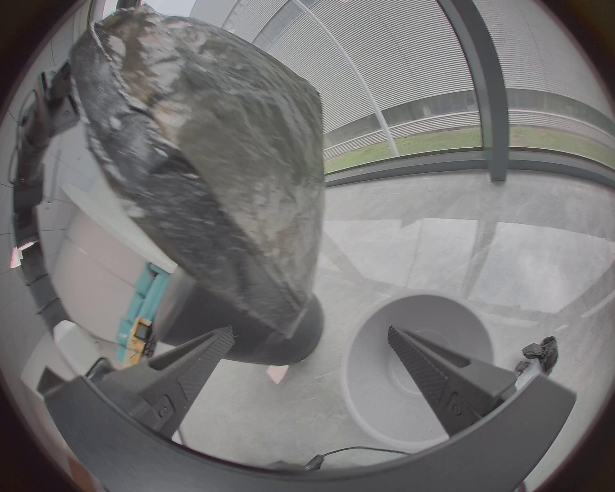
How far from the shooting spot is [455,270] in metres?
0.372

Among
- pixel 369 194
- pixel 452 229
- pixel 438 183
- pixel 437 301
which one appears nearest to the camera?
pixel 437 301

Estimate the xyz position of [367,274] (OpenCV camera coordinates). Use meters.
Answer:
(0.214, 0.098, 0.560)

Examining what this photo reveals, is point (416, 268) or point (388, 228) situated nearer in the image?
point (416, 268)

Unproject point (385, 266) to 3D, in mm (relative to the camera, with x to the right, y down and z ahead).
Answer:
(269, 69, 530)

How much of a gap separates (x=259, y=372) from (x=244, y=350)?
1.225 feet

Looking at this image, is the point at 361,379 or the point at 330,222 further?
the point at 330,222

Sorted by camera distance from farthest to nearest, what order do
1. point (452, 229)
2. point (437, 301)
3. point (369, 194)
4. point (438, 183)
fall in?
point (369, 194) → point (438, 183) → point (452, 229) → point (437, 301)

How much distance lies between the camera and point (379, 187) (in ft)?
2.492

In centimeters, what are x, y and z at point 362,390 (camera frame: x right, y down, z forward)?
(9.5, 24.3, 21.6)

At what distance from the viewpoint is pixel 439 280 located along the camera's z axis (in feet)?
1.288

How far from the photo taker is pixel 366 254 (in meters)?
0.607

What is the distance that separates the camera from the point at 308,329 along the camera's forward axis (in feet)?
1.492

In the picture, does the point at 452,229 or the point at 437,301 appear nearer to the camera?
the point at 437,301

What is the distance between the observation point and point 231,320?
0.302 m

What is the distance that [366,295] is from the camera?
0.517 meters

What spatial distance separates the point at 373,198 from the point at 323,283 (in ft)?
1.526

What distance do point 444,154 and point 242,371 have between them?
1.341 meters

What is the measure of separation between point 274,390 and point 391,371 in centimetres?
44.3

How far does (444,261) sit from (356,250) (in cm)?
32.4

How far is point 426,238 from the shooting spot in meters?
0.480

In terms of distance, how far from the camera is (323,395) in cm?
39.9

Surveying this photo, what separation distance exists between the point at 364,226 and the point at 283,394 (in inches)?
28.70
